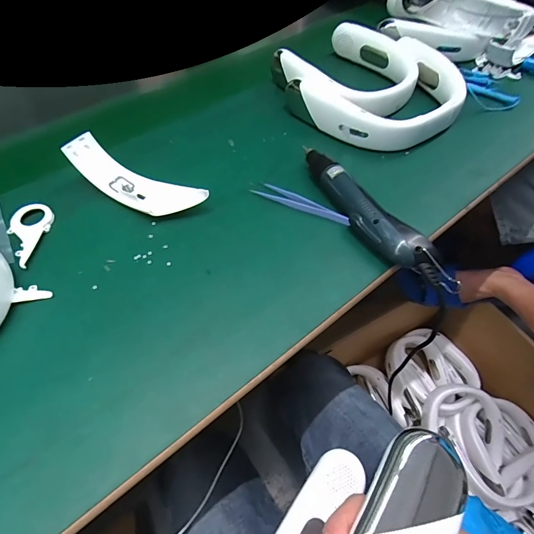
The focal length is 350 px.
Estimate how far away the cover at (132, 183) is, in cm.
42.4
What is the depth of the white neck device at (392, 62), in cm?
54.5
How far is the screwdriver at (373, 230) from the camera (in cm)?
40.4
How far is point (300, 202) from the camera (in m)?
0.421
